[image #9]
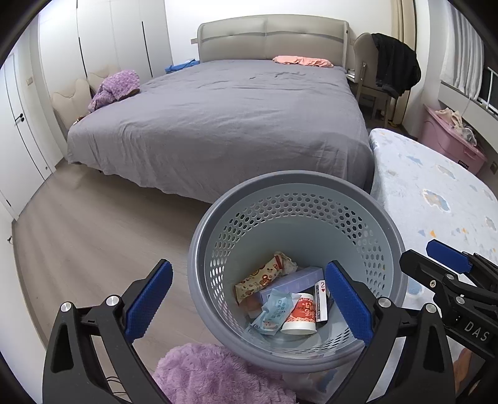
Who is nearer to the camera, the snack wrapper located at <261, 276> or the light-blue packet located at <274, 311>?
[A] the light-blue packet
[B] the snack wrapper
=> A
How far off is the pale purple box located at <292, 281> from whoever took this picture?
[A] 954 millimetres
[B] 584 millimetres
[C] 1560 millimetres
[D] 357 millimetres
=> D
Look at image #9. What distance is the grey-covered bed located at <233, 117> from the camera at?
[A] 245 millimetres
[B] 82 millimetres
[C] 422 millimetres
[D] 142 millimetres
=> C
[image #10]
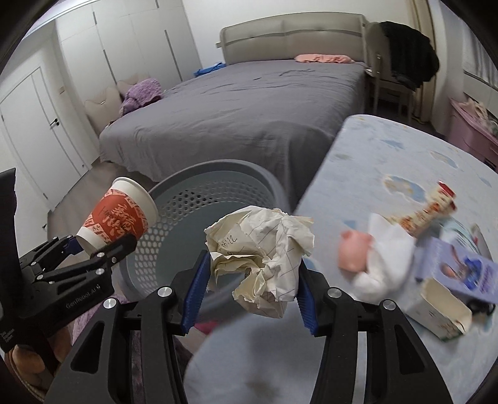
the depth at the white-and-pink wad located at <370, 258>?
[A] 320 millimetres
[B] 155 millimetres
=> B
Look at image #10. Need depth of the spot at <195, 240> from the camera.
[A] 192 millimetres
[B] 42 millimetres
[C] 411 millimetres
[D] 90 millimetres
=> C
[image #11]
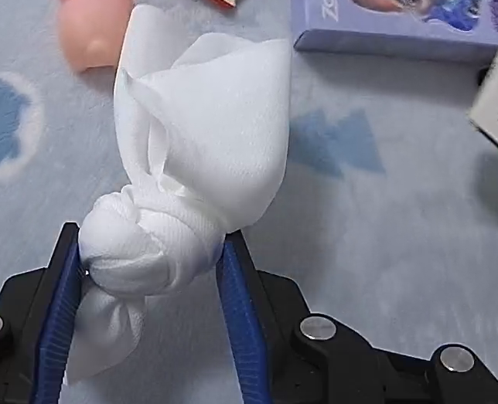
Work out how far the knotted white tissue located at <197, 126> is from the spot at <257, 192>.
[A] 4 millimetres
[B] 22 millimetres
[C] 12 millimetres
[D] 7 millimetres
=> B
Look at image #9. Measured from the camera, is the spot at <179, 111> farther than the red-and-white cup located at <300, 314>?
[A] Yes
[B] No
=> A
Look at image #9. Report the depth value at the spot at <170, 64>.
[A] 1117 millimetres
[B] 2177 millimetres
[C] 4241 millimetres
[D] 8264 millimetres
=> B
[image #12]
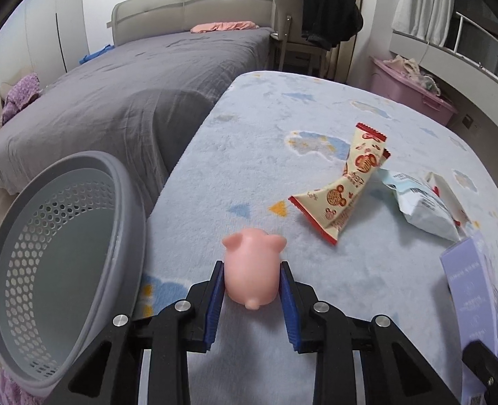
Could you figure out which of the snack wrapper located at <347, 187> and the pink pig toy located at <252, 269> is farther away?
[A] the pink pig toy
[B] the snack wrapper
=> B
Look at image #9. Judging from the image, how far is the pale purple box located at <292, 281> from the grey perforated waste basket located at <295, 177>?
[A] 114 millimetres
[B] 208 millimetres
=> B
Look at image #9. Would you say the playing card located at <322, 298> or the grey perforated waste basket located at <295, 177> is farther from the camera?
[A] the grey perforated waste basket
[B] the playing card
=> B
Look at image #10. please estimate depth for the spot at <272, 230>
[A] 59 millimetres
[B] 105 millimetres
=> B
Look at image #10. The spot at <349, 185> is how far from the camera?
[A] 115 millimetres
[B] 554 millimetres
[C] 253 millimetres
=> C
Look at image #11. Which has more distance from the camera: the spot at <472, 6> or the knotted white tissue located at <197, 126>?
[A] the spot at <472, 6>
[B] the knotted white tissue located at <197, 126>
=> A
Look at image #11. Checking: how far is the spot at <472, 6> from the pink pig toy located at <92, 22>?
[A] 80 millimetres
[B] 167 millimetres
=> B
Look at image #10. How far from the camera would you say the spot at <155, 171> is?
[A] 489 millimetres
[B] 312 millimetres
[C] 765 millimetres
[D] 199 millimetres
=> C
